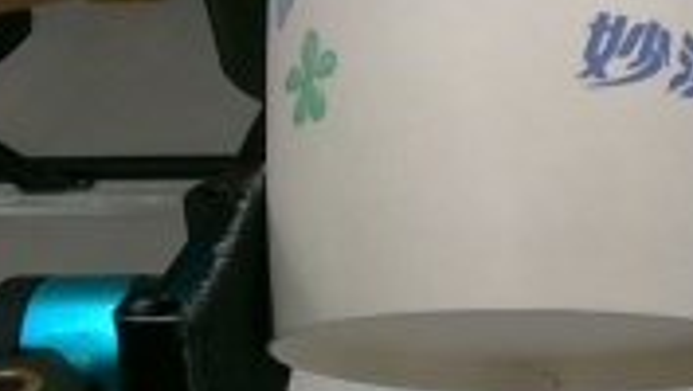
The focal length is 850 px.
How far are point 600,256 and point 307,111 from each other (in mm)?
33

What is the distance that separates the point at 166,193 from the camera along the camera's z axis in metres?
1.584

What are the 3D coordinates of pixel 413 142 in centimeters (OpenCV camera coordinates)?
(0.6, -0.5, 8.0)

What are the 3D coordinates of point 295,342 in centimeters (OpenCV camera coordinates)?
(-0.5, 1.6, 9.4)

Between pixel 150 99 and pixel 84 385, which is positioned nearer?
pixel 84 385

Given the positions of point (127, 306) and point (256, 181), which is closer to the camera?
point (127, 306)

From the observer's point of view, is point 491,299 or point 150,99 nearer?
point 491,299

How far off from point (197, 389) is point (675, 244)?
1.82 inches

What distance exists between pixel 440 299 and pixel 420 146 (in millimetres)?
14

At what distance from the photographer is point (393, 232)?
0.080m

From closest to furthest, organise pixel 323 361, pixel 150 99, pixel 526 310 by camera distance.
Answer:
pixel 526 310
pixel 323 361
pixel 150 99

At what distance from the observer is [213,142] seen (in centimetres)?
175.1

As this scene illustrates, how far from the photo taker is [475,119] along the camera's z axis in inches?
3.06

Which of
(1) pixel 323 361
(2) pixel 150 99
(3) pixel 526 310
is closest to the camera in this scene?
(3) pixel 526 310

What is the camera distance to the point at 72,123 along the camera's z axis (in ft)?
6.229

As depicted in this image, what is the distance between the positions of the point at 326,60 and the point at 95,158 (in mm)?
1613

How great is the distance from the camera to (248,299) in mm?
93

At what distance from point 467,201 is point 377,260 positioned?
11 mm

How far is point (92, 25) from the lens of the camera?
2.376 meters

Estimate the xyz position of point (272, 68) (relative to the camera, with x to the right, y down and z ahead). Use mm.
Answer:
(-8, -14, 97)

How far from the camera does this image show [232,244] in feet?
0.298

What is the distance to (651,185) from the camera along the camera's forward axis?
0.076 metres

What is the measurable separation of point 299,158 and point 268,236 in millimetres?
12
